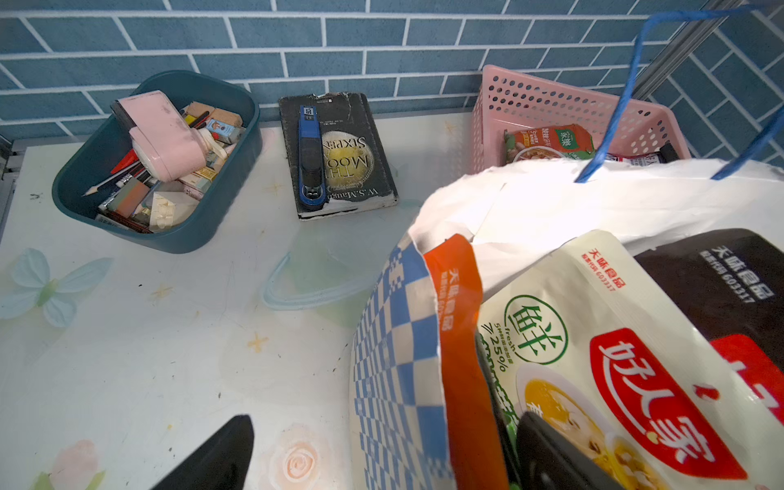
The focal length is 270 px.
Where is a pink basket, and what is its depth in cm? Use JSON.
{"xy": [521, 101], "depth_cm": 49.3}
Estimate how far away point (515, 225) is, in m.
0.157
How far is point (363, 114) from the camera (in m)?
0.458
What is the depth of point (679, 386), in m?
0.139
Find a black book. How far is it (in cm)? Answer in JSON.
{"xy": [360, 184], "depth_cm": 40.6}
